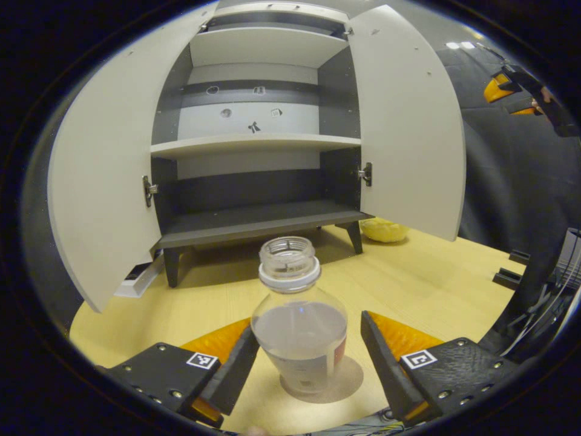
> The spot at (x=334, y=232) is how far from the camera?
About 68.0 cm from the camera.
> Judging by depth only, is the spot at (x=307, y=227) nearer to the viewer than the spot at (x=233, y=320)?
No.
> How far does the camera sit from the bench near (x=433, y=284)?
I'd say 32.1 cm.
